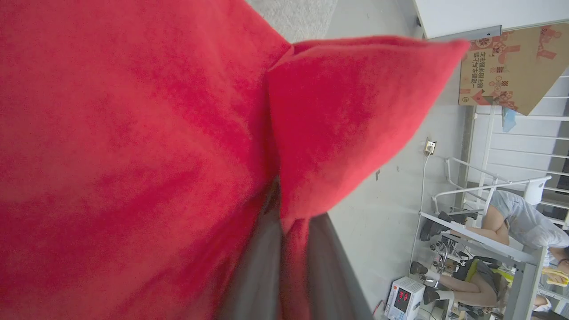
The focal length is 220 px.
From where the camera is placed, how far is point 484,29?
0.948 meters

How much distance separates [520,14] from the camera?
0.816 m

